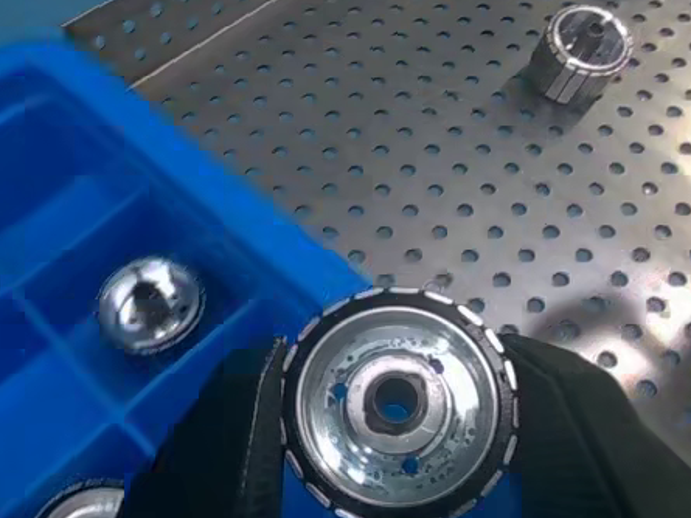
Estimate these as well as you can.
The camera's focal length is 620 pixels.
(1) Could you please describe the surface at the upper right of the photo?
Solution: A perforated metal surface
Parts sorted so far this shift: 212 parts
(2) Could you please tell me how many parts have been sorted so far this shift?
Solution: So far this shift, 212 parts have been sorted.
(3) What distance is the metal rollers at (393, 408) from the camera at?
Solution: about 100 mm
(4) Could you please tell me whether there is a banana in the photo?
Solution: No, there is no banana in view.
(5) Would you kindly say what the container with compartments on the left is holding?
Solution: Round metal parts
